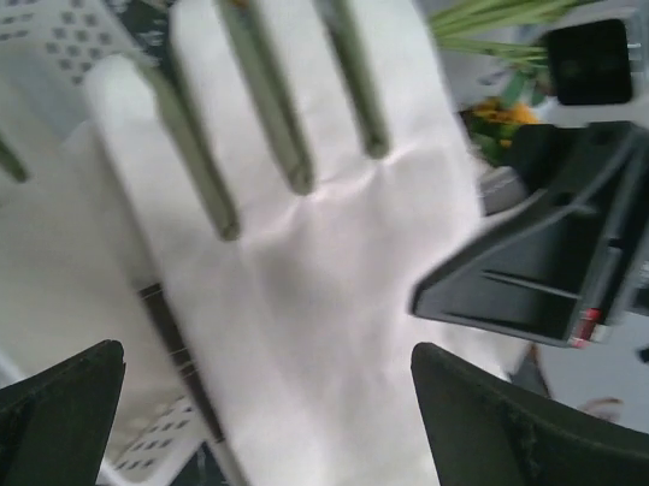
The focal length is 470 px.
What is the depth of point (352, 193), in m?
0.191
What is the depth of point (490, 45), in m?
0.476
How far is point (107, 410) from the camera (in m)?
0.136
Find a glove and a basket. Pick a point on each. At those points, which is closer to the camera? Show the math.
Glove: pixel (293, 241), depth ≈ 19.1 cm
Basket: pixel (43, 42), depth ≈ 35.3 cm
Comparison: 19.1 < 35.3
Answer: glove
